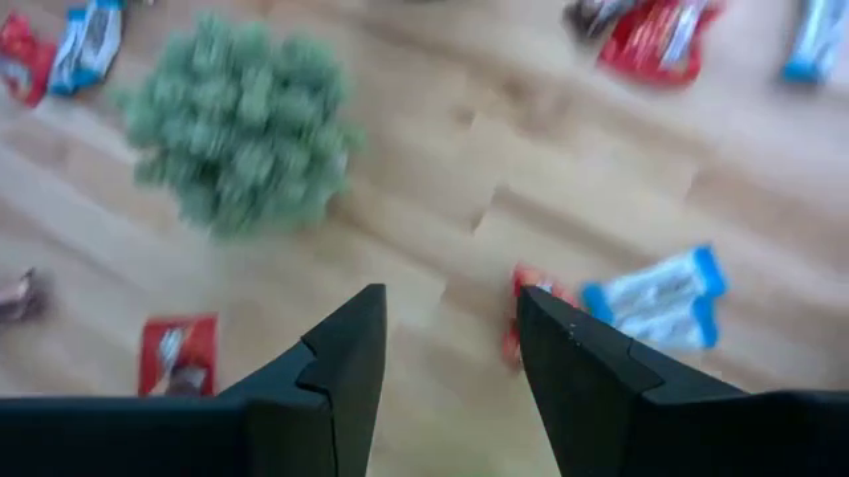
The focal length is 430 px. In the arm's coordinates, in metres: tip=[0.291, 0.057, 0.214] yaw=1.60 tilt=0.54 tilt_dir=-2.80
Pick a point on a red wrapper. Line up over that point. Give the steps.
Red wrapper: pixel (195, 353)
Spot straight below the gripper: (490, 303)
Error right in the picture ≈ -0.237 m
Error up in the picture ≈ -0.042 m
Picture right, in the arm's axes = (cos(yaw), sin(yaw)) = (cos(1.60), sin(1.60)) = (-0.029, 1.000)
Picture up, in the arm's axes = (-sin(yaw), cos(yaw)) = (-1.000, -0.029)
Move = error right × picture right + error up × picture up = -0.237 × (-0.029, 1.000) + (-0.042) × (-1.000, -0.029) = (0.049, -0.236) m
Goal = tip + move = (0.291, 0.057) + (0.049, -0.236) = (0.340, -0.179) m
Length of the move = √(0.049² + (-0.236)²) = 0.241 m
Lined up before the move (within 0.02 m)? 0.241 ≥ 0.02, so no
